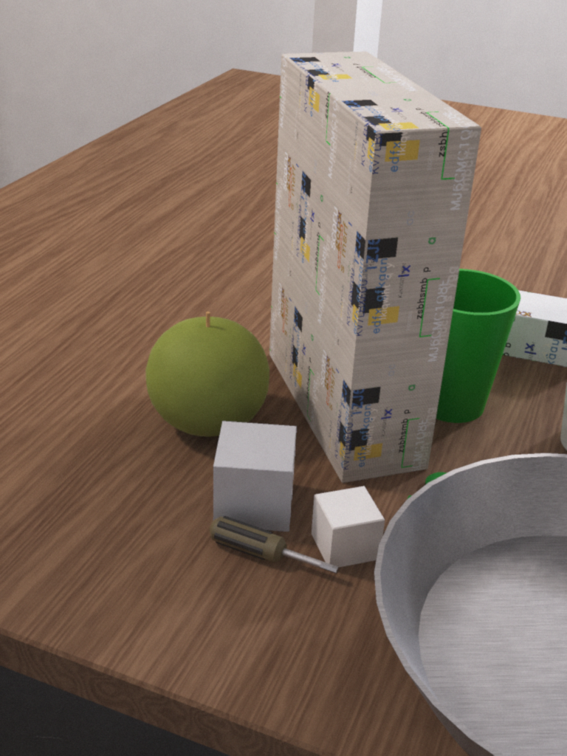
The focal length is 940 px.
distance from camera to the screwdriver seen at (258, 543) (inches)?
21.0 inches
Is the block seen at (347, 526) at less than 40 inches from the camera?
yes
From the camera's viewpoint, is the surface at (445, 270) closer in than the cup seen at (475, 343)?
yes
